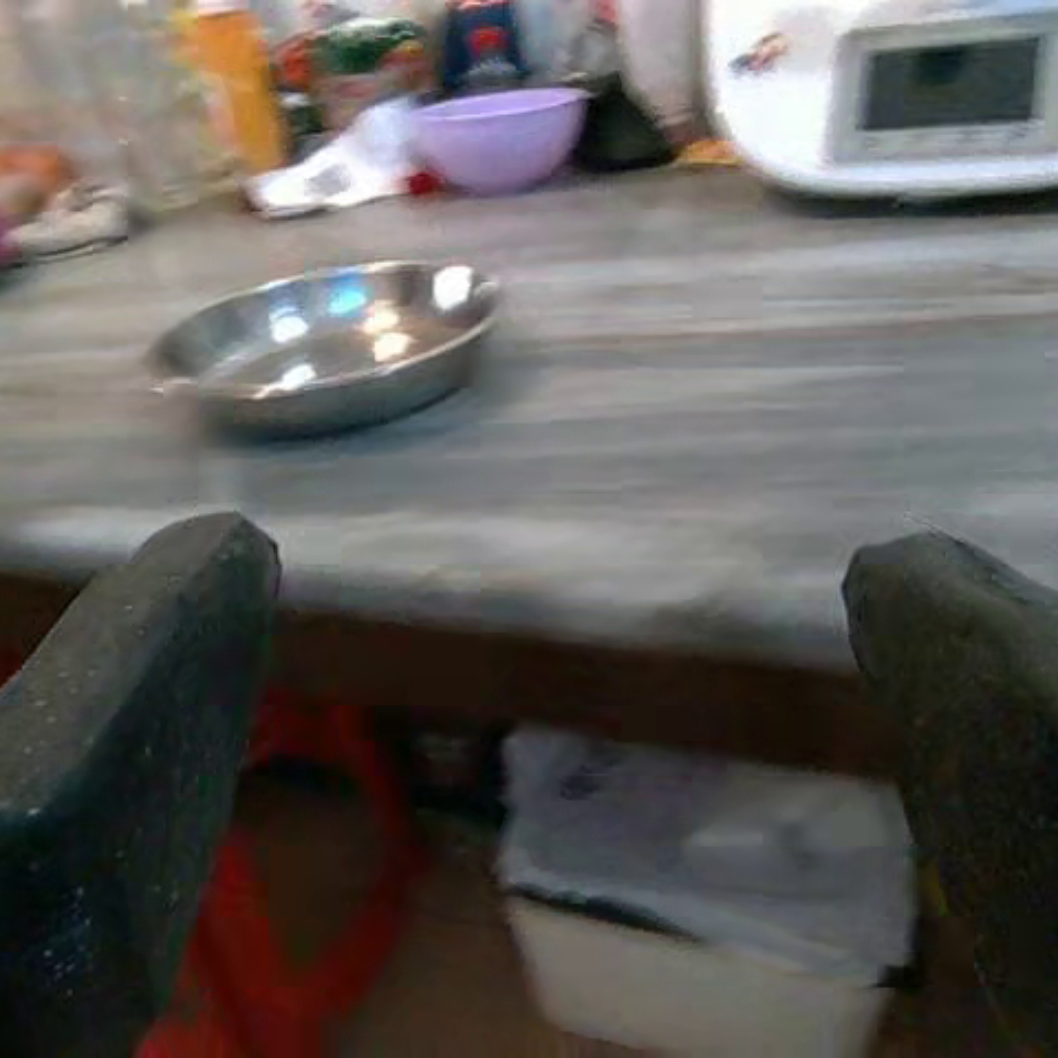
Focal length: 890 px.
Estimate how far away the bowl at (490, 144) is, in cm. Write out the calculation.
Actual size ≈ 12.7 cm
Opposite edges: (420, 153), (577, 133)
Size in the image = √((577 - 420)² + (153 - 133)²) = 158 px
Distance = focal length × actual size / size in the image = 890 × 12.7 / 158 = 71.5 cm
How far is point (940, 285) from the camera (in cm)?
40.1
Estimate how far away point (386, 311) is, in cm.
40.9
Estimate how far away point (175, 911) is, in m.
0.07
